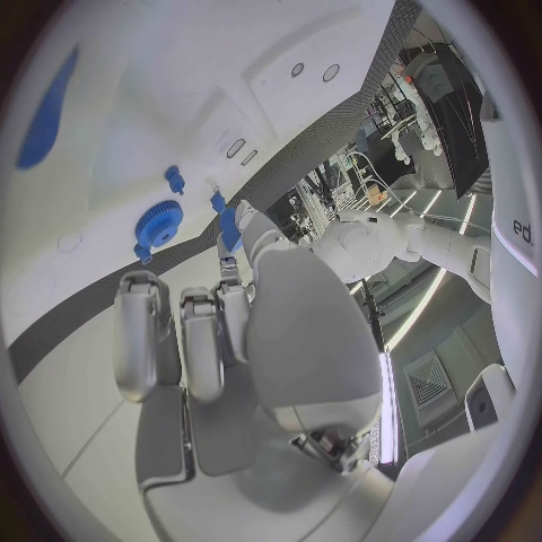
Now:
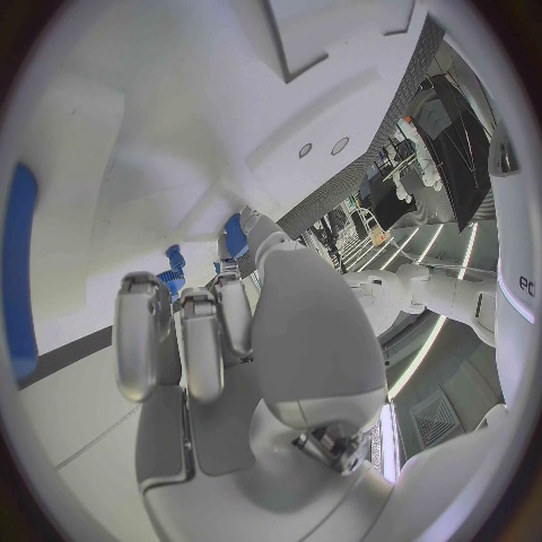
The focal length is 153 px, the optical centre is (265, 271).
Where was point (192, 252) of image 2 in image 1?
[189, 178]
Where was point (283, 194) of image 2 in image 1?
[278, 120]
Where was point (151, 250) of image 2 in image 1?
[151, 166]
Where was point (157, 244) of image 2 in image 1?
[156, 159]
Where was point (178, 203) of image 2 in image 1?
[180, 110]
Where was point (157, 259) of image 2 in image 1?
[155, 180]
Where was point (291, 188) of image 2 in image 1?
[286, 113]
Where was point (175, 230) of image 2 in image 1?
[174, 144]
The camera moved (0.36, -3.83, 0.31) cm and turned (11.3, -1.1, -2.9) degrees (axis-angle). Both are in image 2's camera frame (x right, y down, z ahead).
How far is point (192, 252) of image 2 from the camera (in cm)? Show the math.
In image 1: (189, 178)
Lens distortion: too large to triangulate
Depth ≈ 15.4 cm
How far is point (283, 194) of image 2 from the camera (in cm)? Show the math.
In image 1: (278, 120)
Lens distortion: too large to triangulate
Depth ≈ 16.6 cm
